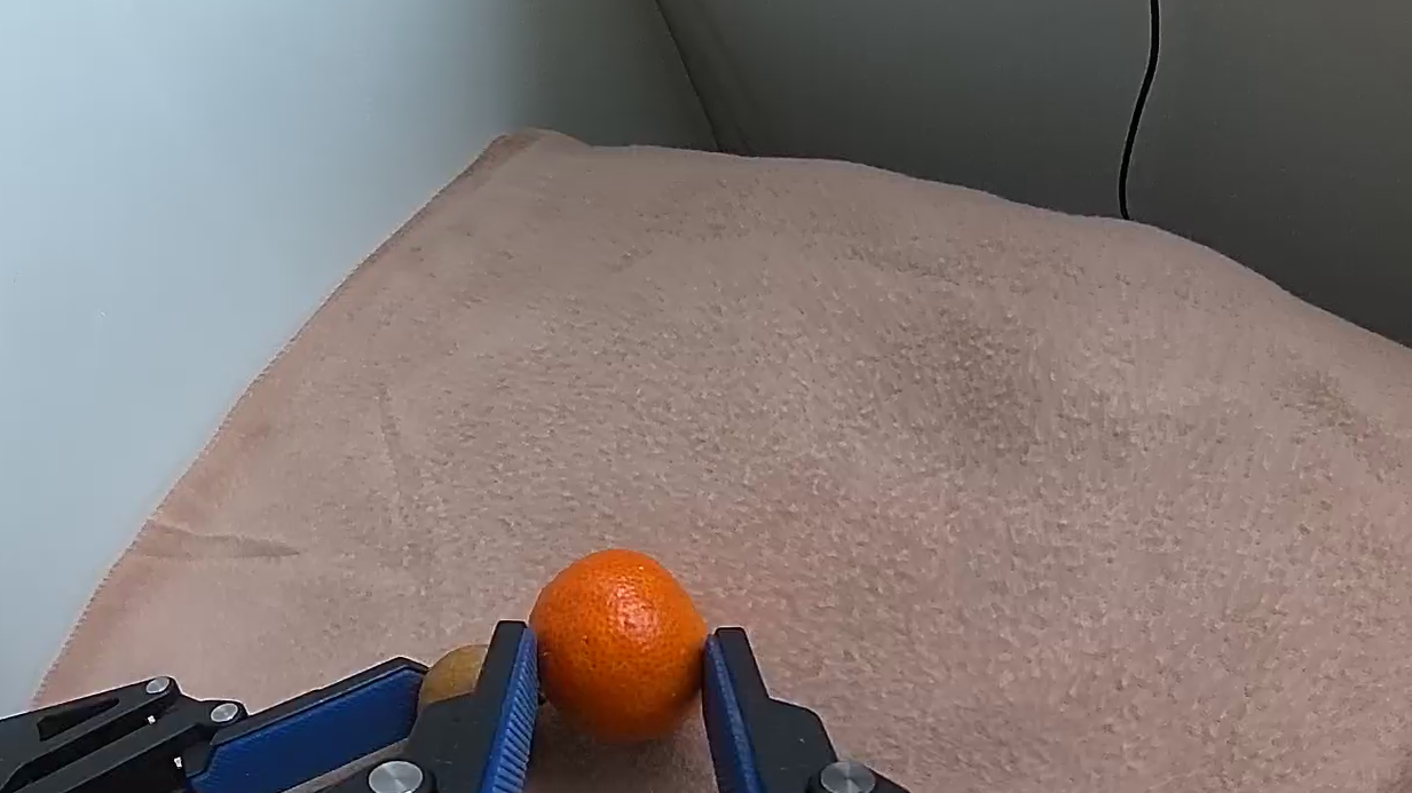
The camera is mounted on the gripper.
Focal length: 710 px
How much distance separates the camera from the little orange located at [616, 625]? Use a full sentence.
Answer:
The camera is separated from the little orange located at [616, 625] by 4.6 in.
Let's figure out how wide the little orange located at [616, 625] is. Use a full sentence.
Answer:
The physical width of the little orange located at [616, 625] comes out to 1.3 in.
